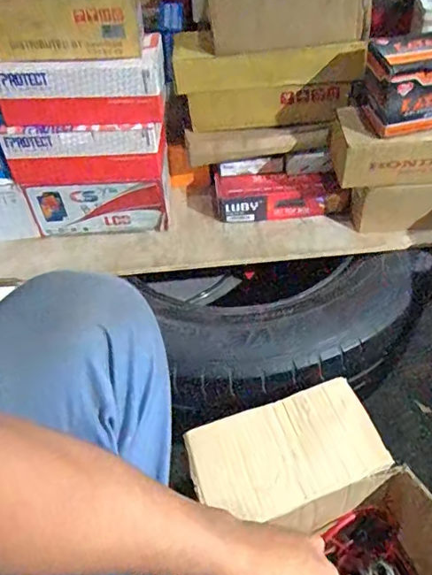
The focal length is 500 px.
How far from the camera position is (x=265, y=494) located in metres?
0.505

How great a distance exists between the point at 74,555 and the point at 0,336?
148 mm

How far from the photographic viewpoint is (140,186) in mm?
654

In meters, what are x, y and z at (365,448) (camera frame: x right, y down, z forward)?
(0.152, 0.161, 0.523)

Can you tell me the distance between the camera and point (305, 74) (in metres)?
0.617

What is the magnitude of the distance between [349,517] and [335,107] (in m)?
0.494

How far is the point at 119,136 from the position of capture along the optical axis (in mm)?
596

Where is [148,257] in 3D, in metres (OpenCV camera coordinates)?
(-0.088, -0.040, 0.672)

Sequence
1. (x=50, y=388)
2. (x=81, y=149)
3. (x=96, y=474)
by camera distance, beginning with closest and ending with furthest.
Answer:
(x=96, y=474) → (x=50, y=388) → (x=81, y=149)

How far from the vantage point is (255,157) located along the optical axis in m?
0.695

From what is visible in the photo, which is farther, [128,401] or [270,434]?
[270,434]

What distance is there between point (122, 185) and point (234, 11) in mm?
255

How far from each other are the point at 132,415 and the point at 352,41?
49.8 cm

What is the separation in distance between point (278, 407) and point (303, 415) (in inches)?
1.07

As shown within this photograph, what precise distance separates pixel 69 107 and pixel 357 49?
35.8 centimetres

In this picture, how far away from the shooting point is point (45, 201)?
66.6cm

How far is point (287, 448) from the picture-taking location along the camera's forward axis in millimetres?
530

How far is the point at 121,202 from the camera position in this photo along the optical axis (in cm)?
67.3

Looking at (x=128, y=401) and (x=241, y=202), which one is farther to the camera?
(x=241, y=202)

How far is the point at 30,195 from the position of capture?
0.658 m

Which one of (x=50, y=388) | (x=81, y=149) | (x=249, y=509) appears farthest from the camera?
(x=81, y=149)

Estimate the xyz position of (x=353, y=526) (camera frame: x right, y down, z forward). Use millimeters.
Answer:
(149, 254, 564)
